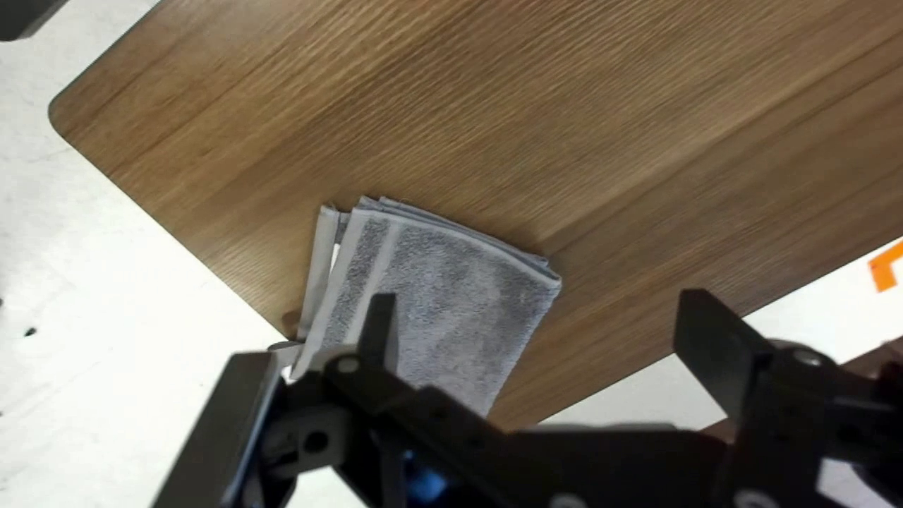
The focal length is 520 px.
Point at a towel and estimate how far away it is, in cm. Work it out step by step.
Position in the image: (451, 304)
Edge pixels: (308, 281), (536, 327)
Apparent size = √((536 - 308)² + (327 - 281)²) = 233 px
Actual size ≈ 17.7 cm
Distance from the camera = focal length × actual size / apparent size = 520 × 17.7 / 233 = 39.5 cm
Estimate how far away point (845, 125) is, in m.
0.359
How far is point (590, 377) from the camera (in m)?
0.455
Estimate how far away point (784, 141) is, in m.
0.363
